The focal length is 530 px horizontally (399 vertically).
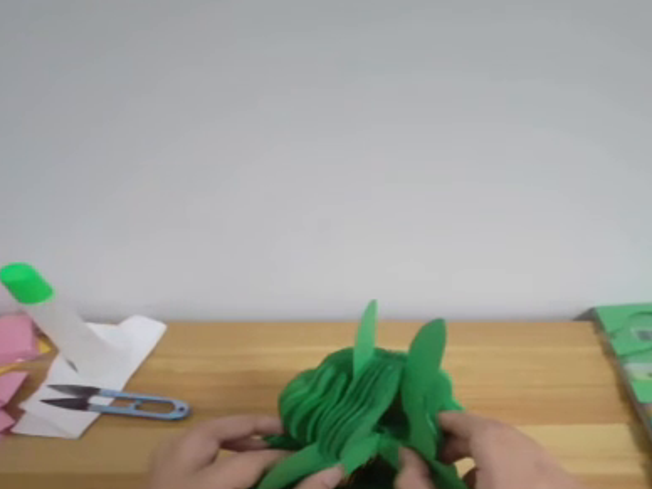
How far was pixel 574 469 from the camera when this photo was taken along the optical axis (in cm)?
33.2

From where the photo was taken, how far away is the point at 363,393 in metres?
0.22

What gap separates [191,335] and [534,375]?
29.2 centimetres

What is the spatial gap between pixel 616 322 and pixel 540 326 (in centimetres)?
6.1

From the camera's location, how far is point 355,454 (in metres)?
0.24

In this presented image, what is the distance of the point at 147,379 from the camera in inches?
15.98

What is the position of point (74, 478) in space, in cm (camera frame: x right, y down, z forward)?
(-17.6, 21.0, 32.7)

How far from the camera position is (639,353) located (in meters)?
0.41

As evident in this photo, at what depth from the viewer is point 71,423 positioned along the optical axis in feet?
1.21

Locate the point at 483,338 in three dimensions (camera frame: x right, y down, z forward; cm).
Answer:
(14.1, 10.8, 45.7)

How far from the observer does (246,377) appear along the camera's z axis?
1.309ft

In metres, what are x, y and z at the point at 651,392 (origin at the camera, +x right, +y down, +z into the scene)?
(0.249, 0.145, 0.374)

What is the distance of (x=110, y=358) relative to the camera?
40.1 centimetres

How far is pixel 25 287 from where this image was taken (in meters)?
0.34
